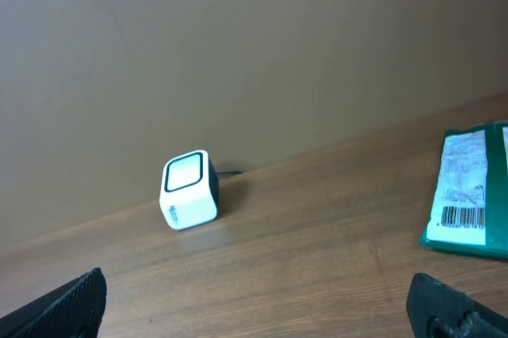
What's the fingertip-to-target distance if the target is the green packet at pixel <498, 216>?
313 mm from the fingertips.
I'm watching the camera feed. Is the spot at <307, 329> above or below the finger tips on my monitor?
In the image, the spot at <307, 329> is below the finger tips.
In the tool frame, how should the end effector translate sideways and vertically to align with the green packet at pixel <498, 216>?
Go 233 mm right and 93 mm down.
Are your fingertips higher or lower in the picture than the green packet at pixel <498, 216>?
In the picture, the fingertips appear lower than the green packet at pixel <498, 216>.
